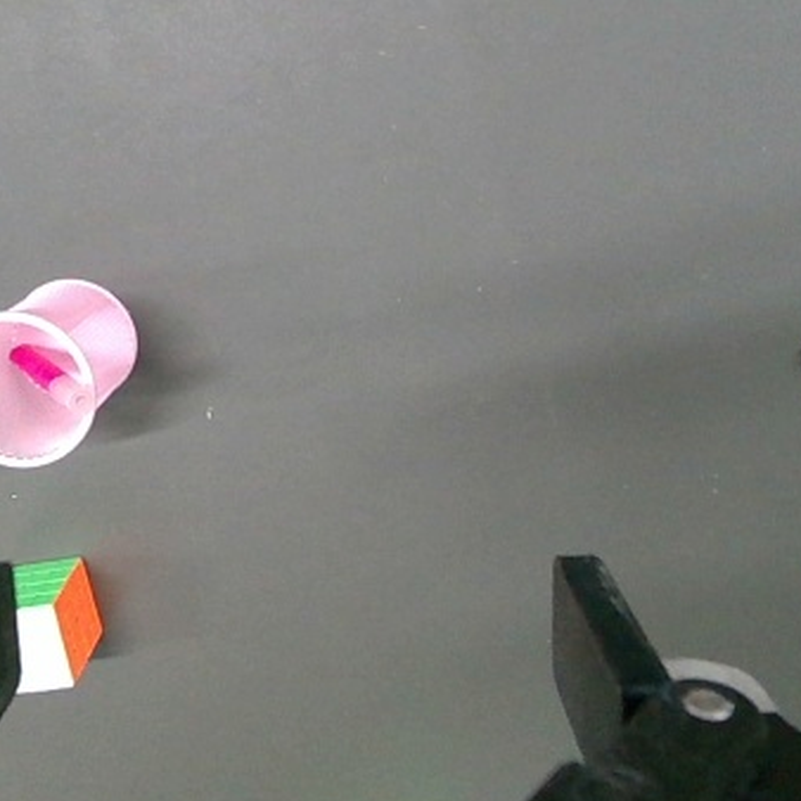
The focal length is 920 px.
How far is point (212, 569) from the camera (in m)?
0.625
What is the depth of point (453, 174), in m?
0.560
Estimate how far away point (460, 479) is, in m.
0.600
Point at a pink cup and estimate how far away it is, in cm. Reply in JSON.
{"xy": [24, 377], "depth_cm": 57.7}
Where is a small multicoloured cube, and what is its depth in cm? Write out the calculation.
Position in the image: (58, 605)
Opposite edges: (56, 560), (60, 688)
Size in the image = √((60 − 56)² + (688 − 560)²) = 128 px
Real size ≈ 8.0 cm
Depth = focal length × real size / size in the image = 920 × 8.0 / 128 = 57.5 cm
